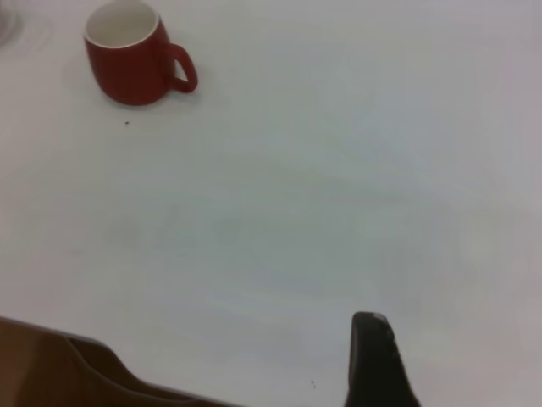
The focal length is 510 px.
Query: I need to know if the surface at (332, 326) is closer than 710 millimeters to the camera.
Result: Yes
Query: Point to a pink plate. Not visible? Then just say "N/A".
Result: N/A
